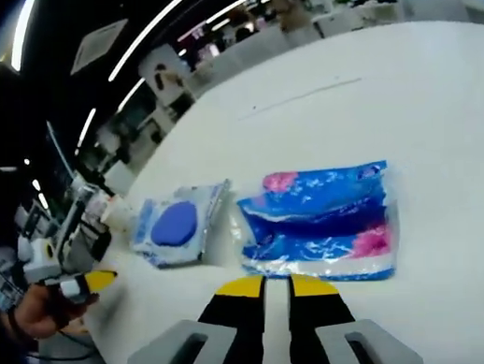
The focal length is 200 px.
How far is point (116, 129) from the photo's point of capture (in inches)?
156.40

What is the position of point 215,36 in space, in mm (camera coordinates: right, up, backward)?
(-583, 2599, -2866)

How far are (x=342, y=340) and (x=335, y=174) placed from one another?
153 mm

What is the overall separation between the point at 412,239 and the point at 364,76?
0.312 metres

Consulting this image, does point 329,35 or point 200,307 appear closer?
point 200,307

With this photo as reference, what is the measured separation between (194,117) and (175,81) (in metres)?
2.798

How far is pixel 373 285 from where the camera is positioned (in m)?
0.099

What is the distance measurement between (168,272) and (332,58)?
23.32 inches

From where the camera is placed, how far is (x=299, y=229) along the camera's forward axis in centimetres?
15.1

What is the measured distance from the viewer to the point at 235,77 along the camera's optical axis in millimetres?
875

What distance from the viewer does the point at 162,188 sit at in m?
0.433

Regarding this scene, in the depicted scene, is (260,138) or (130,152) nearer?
(260,138)

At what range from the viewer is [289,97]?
0.366 meters

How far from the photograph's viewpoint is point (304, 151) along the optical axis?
0.758 ft

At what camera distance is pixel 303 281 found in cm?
8.8

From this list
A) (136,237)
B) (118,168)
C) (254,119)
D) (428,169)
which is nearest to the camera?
(428,169)

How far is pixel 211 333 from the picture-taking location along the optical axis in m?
0.057

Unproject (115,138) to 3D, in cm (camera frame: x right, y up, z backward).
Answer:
(-311.9, 105.7, -403.1)

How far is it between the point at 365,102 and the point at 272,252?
9.39 inches

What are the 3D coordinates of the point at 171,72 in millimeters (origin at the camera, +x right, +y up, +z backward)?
(-1264, 1844, -2869)

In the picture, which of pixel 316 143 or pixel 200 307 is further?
pixel 316 143

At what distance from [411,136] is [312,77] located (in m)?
0.297

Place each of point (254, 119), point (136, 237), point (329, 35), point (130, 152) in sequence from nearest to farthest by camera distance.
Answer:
point (136, 237)
point (254, 119)
point (329, 35)
point (130, 152)
